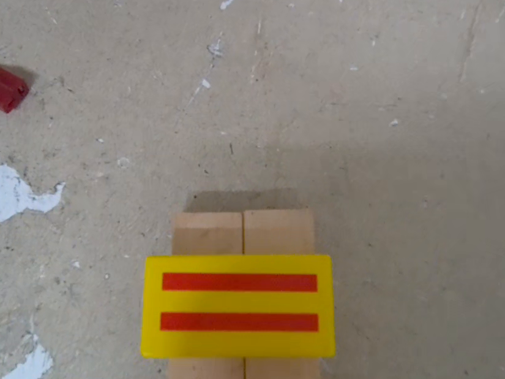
Prompt: Report the longest visible dimension of the block.
Response: 0.057 meters.

Prompt: Say which is more distant from the camera: the desk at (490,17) or the block.
Response: The desk.

